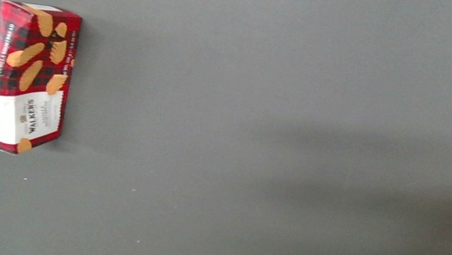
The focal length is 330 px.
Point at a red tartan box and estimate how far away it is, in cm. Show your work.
Pixel: (37, 41)
Opposite edges: (24, 151), (42, 5)
Size in pixels = √((42 − 24)² + (151 − 5)²) = 147 px
True size ≈ 21.6 cm
Depth = focal length × true size ÷ size in pixels = 330 × 21.6 ÷ 147 = 48.5 cm
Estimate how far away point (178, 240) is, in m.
0.643
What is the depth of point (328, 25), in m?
0.484
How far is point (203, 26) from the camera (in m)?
0.499
